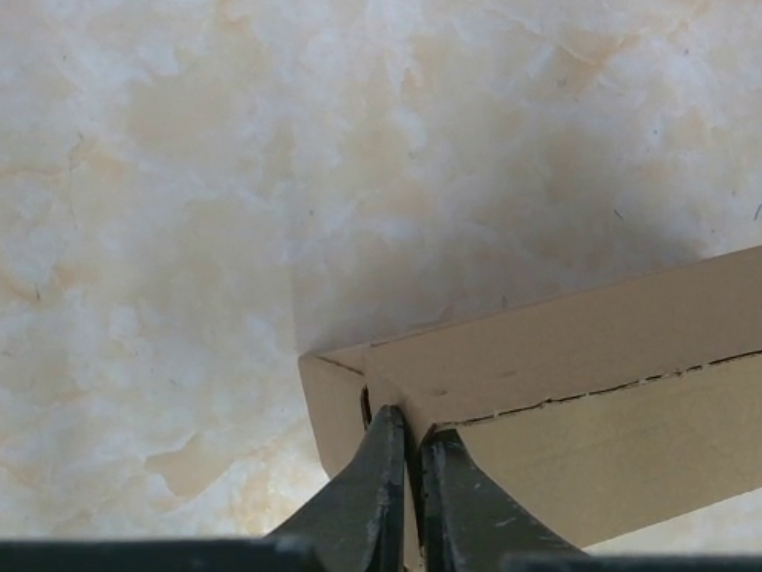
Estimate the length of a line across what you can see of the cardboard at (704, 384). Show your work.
Real size ≈ 7.1 cm
Opposite edges: (677, 269), (731, 495)
Apparent size = sqrt((731 - 677)^2 + (495 - 269)^2) = 232 px
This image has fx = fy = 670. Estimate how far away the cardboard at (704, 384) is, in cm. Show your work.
Depth = focal length * real size / apparent size = 670 * 7.1 / 232 = 20.5 cm
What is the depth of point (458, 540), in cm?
7.8
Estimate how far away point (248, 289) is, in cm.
34.1
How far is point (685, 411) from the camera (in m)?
0.194
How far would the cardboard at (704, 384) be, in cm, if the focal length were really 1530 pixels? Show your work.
Depth = focal length * real size / apparent size = 1530 * 7.1 / 232 = 46.8 cm
